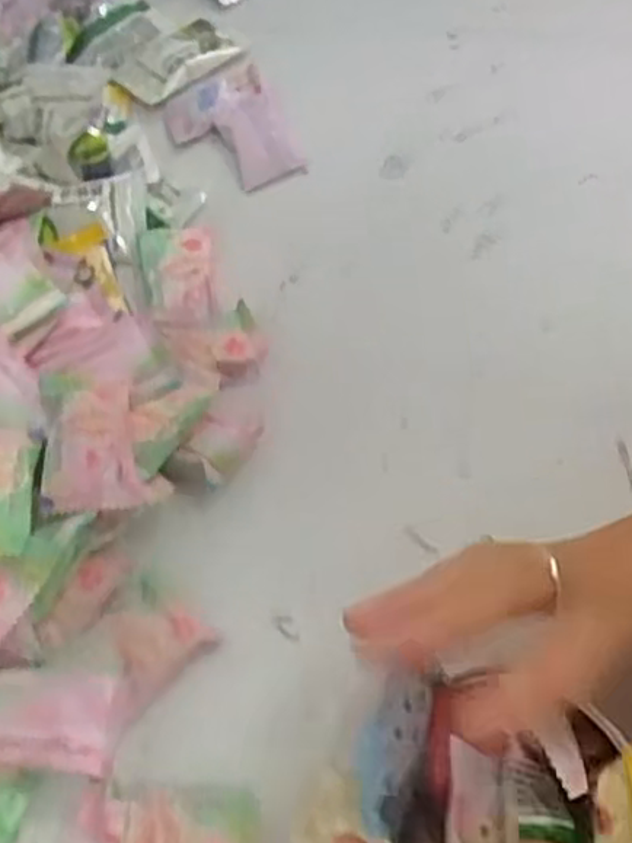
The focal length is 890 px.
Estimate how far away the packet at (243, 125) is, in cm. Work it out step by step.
Endpoints: (201, 79), (259, 190)
Real size ≈ 6.8 cm
Size in pixels = √((259 − 201)² + (190 − 79)²) = 125 px
Depth = focal length × real size / size in pixels = 890 × 6.8 / 125 = 48.4 cm
